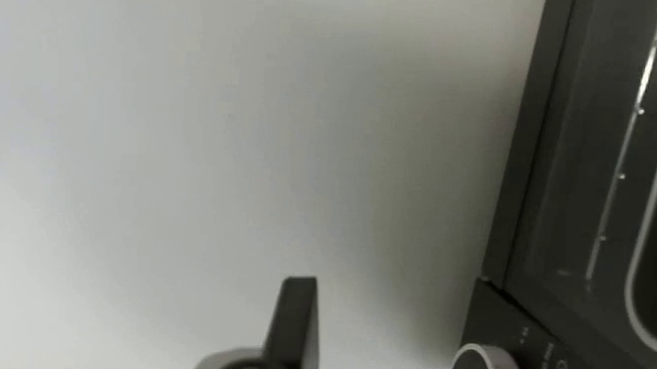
Of the pair point (383, 280) and point (514, 352), the one farther out is point (383, 280).
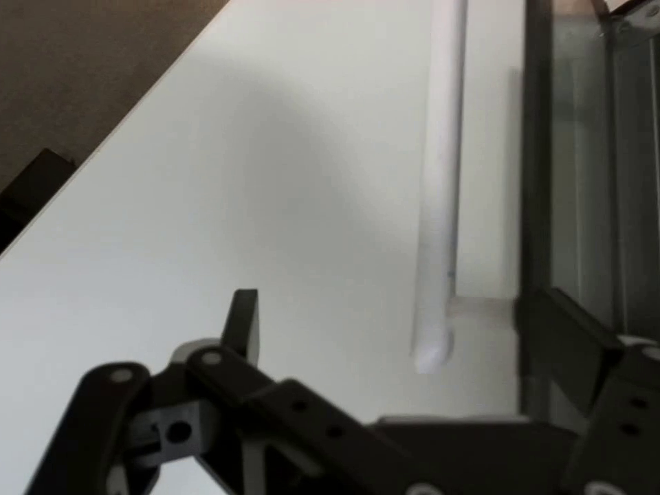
Of the pair point (489, 111) and point (49, 221), the one farther out is point (489, 111).
